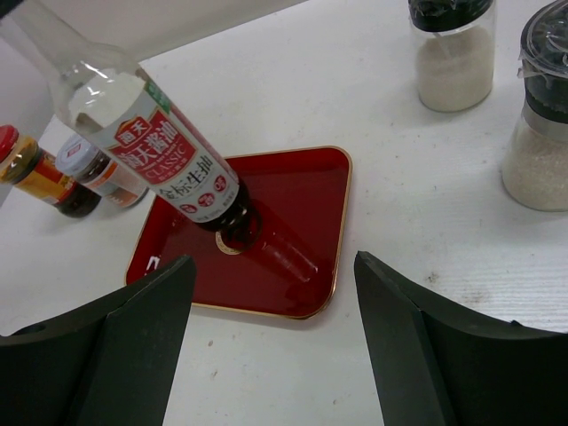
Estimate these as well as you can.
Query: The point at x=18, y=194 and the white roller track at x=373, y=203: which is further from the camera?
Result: No white roller track visible
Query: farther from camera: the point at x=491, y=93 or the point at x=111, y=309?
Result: The point at x=491, y=93
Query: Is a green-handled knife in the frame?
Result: Nope
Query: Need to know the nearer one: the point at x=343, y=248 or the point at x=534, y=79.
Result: The point at x=534, y=79
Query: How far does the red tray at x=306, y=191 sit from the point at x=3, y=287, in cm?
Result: Approx. 47.8 cm
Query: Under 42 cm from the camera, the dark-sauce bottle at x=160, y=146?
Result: Yep
